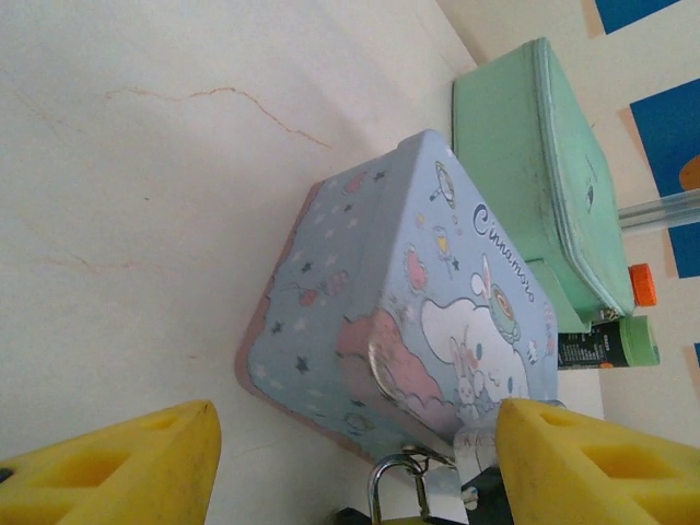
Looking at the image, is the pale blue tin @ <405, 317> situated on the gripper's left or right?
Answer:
That's right.
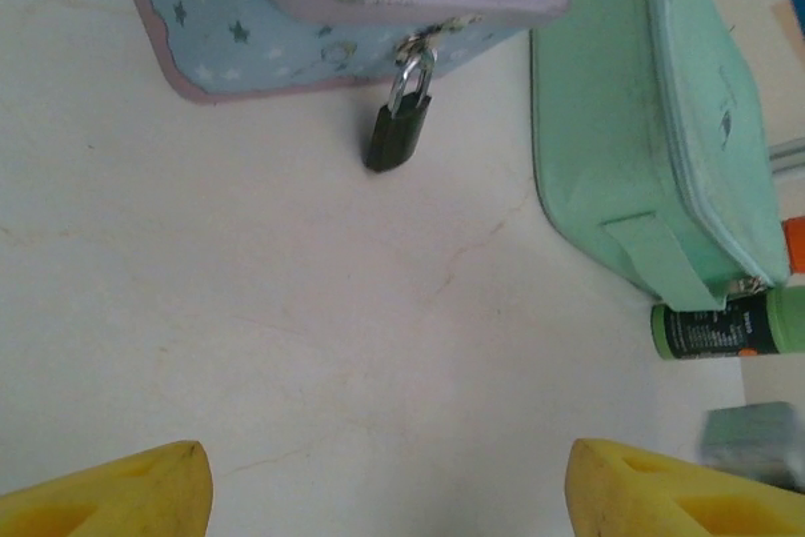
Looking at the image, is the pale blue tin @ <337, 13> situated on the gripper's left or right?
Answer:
That's left.
